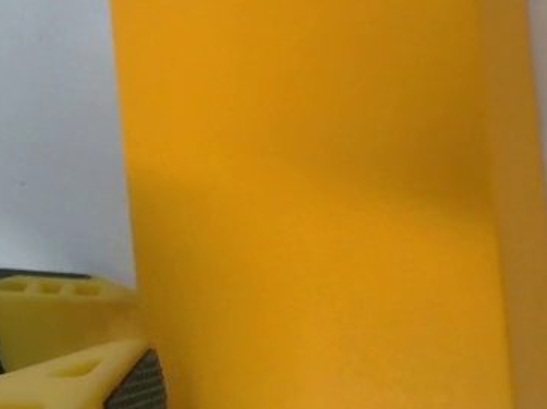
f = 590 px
1. Please report the distance between the lens and the box located at (322, 234).
About 137 mm
2. How much further from the lens than the spot at pixel (352, 104) is the spot at pixel (114, 11)?
About 45 mm
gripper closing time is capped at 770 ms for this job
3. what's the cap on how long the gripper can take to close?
the closing time is capped at 770 ms.
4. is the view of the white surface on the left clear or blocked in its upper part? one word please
clear
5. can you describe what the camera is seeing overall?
a big plain orange, box-like object fills most of the view, with a slightly different shade along its right edge. there's a pale whitish surface on the left, and yellow gripper fingers with dark textured pads show in the bottom left corner.
6. Please give distance of the spot at pixel (278, 254) from the box located at (322, 234).
About 14 mm
7. How far back from the lens is the spot at pixel (334, 287)?
About 137 mm
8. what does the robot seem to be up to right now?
it looks like the gripper is moving in close to an object, maybe to pick it up or place it.
